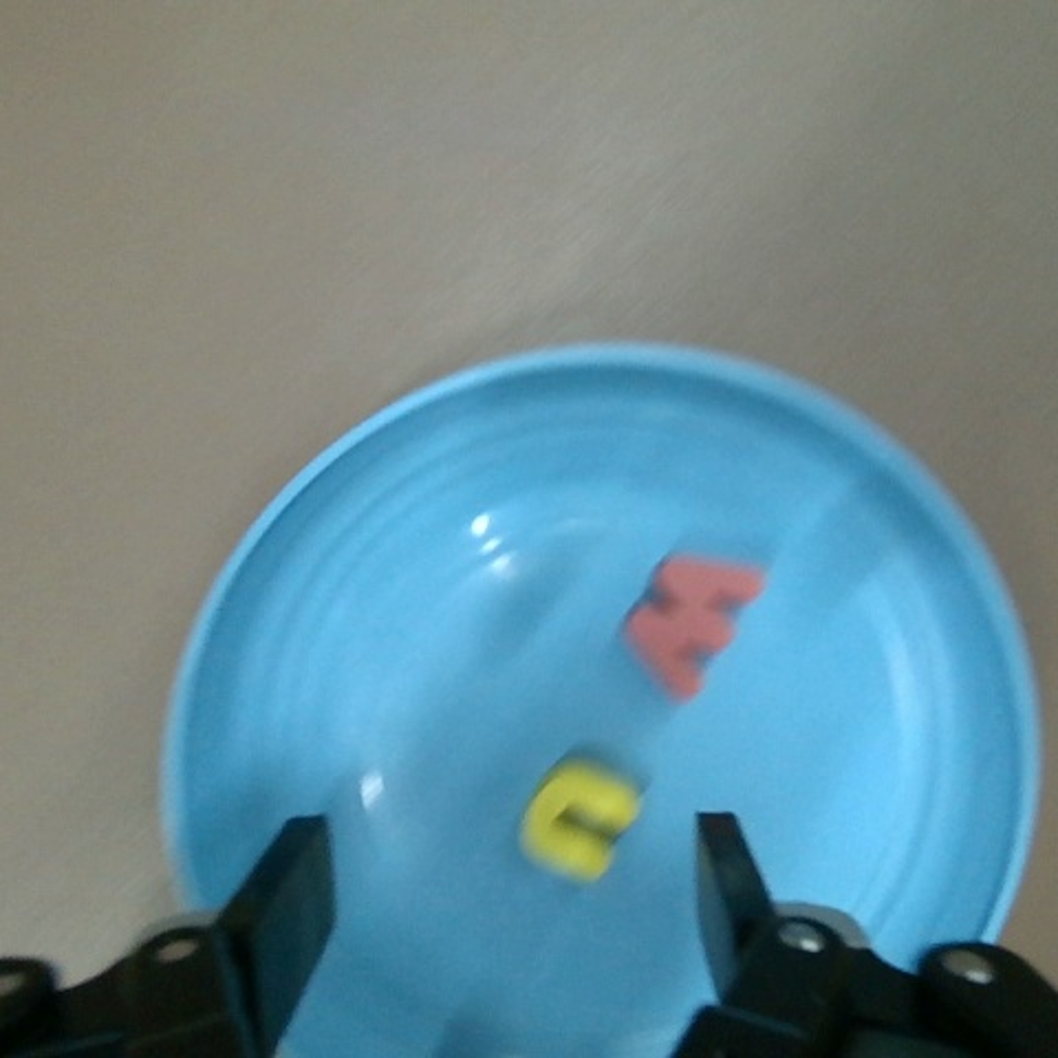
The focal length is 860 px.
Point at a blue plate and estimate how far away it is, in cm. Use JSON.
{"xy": [411, 644], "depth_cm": 20.7}
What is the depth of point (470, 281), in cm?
20.4
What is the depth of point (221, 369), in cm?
20.3
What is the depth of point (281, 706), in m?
0.203
